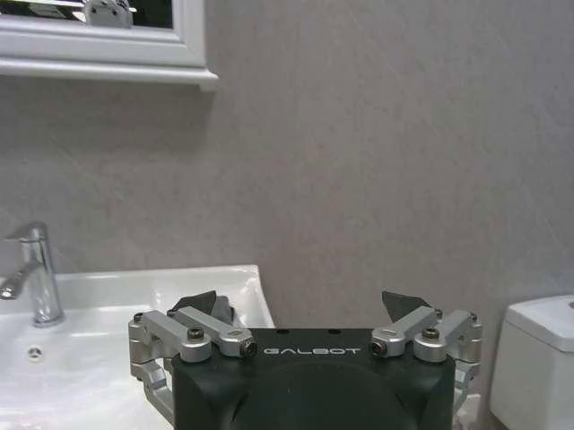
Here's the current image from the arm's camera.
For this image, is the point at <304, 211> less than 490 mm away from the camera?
Nope.
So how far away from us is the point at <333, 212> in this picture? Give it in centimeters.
It's about 79.2 cm away.
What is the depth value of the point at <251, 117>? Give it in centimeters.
71.0 cm from the camera.
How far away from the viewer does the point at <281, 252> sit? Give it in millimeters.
It's about 787 mm away.
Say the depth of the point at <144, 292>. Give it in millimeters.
712 mm or so.
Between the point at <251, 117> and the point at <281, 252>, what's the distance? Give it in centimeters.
Around 29.7 cm, point to point.
